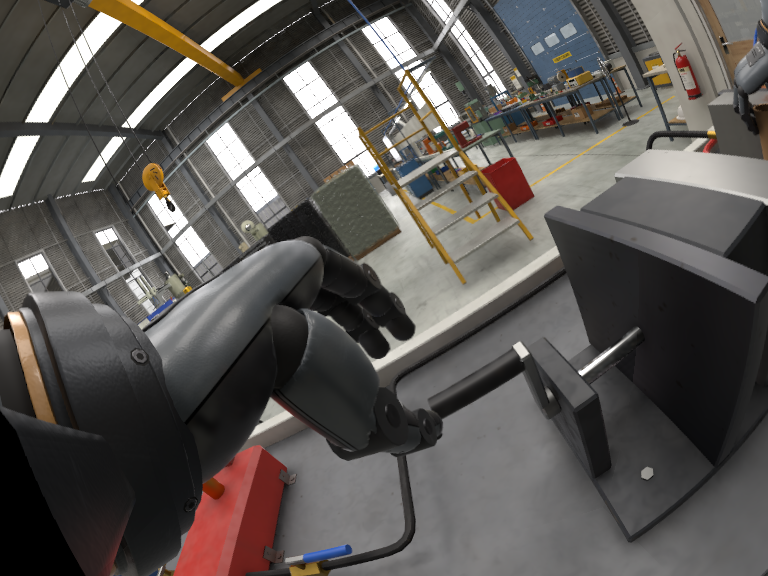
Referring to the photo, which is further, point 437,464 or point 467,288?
point 467,288

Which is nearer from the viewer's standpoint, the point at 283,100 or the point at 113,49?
the point at 113,49

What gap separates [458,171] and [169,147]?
17.015m

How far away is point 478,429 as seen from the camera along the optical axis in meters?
0.531

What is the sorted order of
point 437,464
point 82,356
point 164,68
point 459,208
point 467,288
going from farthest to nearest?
point 164,68, point 459,208, point 467,288, point 437,464, point 82,356

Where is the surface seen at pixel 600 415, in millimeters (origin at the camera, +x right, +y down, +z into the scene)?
(213, 126, 253)

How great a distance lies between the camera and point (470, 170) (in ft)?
10.495

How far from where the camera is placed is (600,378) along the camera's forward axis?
41.8cm

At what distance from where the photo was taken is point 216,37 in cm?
1020.3

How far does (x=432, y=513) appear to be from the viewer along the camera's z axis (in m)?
0.431

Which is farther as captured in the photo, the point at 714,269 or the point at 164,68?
the point at 164,68

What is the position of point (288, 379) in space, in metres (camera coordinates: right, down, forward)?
(-0.026, 0.025, 0.084)

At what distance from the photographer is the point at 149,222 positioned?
53.233 ft

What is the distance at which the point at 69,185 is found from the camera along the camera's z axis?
34.529ft

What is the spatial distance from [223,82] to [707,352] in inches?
790.57

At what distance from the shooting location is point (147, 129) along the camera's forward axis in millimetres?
12948

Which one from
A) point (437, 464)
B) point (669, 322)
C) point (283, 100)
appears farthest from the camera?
point (283, 100)

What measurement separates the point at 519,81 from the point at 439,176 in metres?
7.279

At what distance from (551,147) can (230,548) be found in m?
6.520

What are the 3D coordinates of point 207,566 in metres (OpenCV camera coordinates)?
(-0.328, 0.518, 0.380)

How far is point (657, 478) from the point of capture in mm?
240

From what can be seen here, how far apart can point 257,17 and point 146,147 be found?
10.071m

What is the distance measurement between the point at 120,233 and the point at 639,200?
21.208 m
